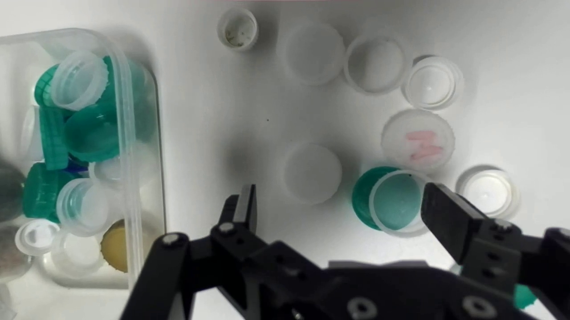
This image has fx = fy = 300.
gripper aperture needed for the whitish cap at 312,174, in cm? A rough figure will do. 4 centimeters.
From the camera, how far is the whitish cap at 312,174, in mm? 196 millimeters.
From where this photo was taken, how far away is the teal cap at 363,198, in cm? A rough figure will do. 19 centimeters.
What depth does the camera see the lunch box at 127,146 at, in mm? 176 millimeters.
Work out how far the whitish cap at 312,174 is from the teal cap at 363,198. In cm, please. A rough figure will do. 4 centimeters.
